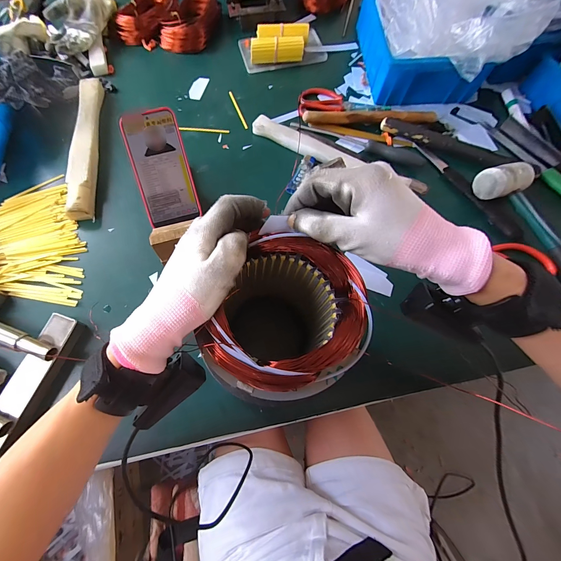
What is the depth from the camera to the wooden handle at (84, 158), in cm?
51.6
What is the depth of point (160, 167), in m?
0.414
